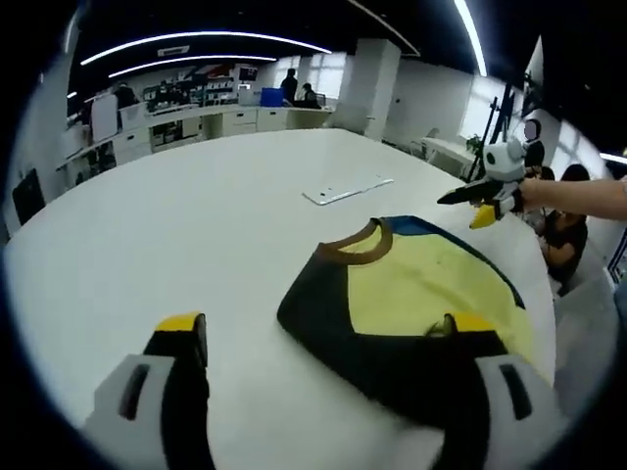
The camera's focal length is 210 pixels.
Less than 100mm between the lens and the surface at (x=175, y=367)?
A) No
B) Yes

B

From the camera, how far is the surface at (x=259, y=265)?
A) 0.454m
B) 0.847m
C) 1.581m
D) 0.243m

D

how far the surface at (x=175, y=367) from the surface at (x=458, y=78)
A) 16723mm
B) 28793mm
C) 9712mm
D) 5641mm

D

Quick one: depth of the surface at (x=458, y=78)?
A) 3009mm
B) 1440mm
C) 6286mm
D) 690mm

A

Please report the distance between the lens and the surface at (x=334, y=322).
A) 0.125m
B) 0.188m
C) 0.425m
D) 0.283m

B

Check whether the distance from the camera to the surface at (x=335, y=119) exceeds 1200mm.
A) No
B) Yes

B

